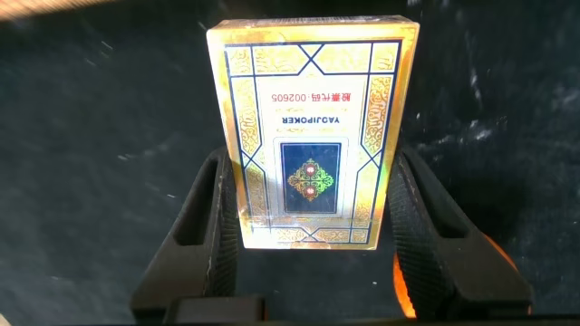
<question>As seen in the photo, which lies farther from the camera: the spot at (x=219, y=20) or the spot at (x=103, y=87)?</question>
<answer>The spot at (x=103, y=87)</answer>
<question>Which of the spot at (x=477, y=239) and the spot at (x=38, y=91) is at the greater distance from the camera?</question>
<answer>The spot at (x=38, y=91)</answer>
<question>what's the real distance the spot at (x=395, y=100) to the spot at (x=219, y=20)</question>
<answer>12.0 centimetres</answer>
<question>closer to camera: the spot at (x=232, y=185) or the spot at (x=467, y=141)?</question>
<answer>The spot at (x=232, y=185)</answer>
<question>In this picture, how far from the camera is the spot at (x=395, y=100)?</question>
<answer>9.0 centimetres</answer>
<question>Estimate the distance that separates the spot at (x=477, y=239) and the spot at (x=103, y=87).</question>
<answer>22.2 centimetres</answer>
<question>The spot at (x=38, y=91) and the spot at (x=467, y=141): distance?</question>
<answer>28.8 centimetres</answer>
